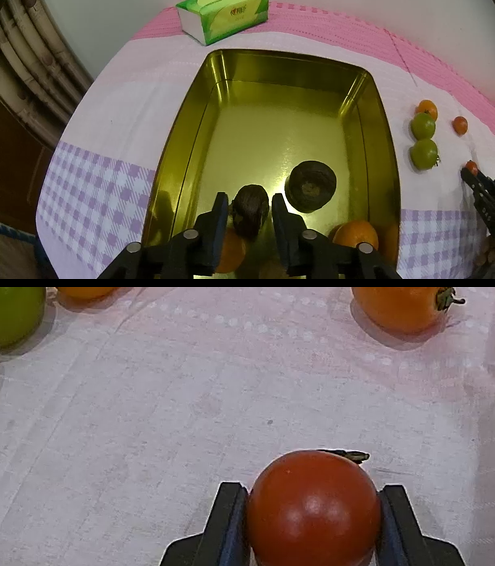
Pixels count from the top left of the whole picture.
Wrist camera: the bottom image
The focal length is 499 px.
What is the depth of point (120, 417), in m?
0.146
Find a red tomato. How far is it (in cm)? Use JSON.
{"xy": [314, 519], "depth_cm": 9.9}
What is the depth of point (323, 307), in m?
0.177
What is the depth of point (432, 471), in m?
0.134
